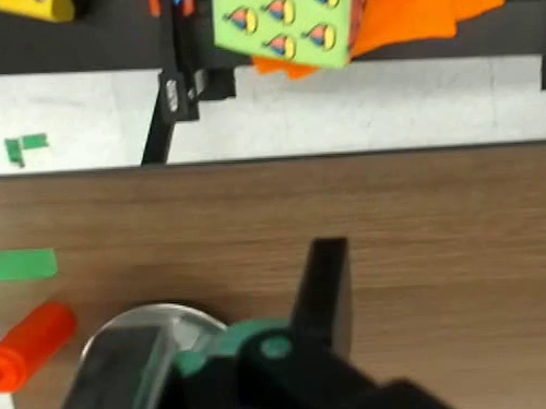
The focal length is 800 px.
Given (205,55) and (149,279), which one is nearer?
(205,55)

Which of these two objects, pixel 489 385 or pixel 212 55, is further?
pixel 489 385

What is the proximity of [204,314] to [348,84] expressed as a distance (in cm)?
68.9

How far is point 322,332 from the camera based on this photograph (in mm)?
124

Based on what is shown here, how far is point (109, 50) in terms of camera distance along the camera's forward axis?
1.895 feet

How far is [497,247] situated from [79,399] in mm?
520

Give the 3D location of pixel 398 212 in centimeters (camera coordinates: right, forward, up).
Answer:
(9.4, 59.9, -0.6)

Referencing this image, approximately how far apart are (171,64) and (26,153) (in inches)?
37.57

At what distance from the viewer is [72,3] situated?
1.773 feet

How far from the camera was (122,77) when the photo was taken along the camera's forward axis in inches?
52.87

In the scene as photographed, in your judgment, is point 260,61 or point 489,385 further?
point 489,385

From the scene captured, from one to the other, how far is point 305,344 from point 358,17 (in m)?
0.364

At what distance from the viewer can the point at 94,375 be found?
113 mm

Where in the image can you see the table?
[514, 221]

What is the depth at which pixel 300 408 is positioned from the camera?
0.335 feet

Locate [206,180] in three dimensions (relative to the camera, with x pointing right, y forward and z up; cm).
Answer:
(-4.7, 62.1, 1.8)

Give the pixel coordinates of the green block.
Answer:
[240,333]

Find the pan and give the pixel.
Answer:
(169, 314)

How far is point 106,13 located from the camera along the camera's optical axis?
1.867ft

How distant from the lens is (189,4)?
0.529 m
